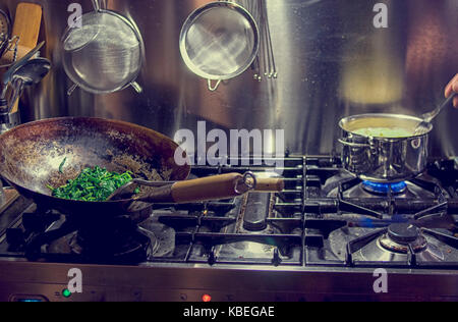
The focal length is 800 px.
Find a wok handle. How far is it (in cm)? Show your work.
Pixel: (212, 189)
Edge pixels: (135, 198), (283, 180)
Apparent size = sqrt((283 - 135)**2 + (198 - 180)**2) = 149 px
Physical size ~ 25.7 cm
Depth = focal length * physical size / apparent size = 800 * 25.7 / 149 = 138.0 cm
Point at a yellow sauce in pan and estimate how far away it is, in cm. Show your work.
Pixel: (384, 132)
Edge pixels: (352, 131), (412, 132)
Apparent size = sqrt((412 - 352)**2 + (132 - 131)**2) = 60 px
Physical size ~ 13.0 cm
Depth = focal length * physical size / apparent size = 800 * 13.0 / 60 = 173.3 cm
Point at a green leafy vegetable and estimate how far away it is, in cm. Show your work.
Pixel: (92, 184)
Edge pixels: (52, 194), (131, 176)
Apparent size = sqrt((131 - 52)**2 + (194 - 176)**2) = 81 px
Physical size ~ 15.9 cm
Depth = focal length * physical size / apparent size = 800 * 15.9 / 81 = 157.0 cm
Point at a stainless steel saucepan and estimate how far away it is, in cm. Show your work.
Pixel: (384, 149)
Edge pixels: (339, 141), (427, 153)
Apparent size = sqrt((427 - 339)**2 + (153 - 141)**2) = 89 px
Physical size ~ 18.2 cm
Depth = focal length * physical size / apparent size = 800 * 18.2 / 89 = 163.6 cm
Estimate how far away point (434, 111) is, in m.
1.777
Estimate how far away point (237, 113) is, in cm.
189.1
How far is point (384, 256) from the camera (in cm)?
149.5
